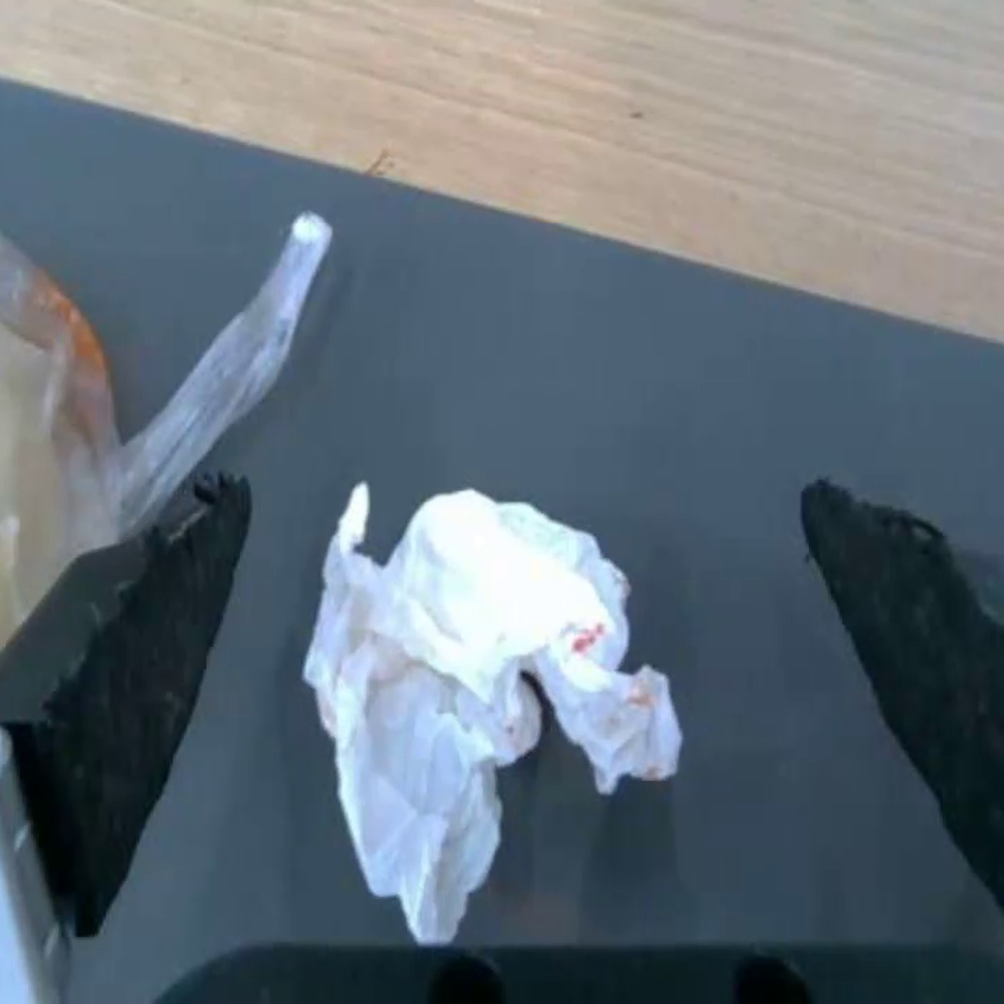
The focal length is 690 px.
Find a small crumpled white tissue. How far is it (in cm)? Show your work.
Pixel: (474, 668)
Edge pixels: (329, 736), (628, 645)
Size in pixels = sqrt((628 - 329)^2 + (736 - 645)^2) = 313 px
Actual size ≈ 4.9 cm
Distance from the camera = focal length * actual size / size in pixels = 690 * 4.9 / 313 = 10.8 cm
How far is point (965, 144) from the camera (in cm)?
26.9
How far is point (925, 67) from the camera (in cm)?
28.8
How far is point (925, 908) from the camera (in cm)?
14.1
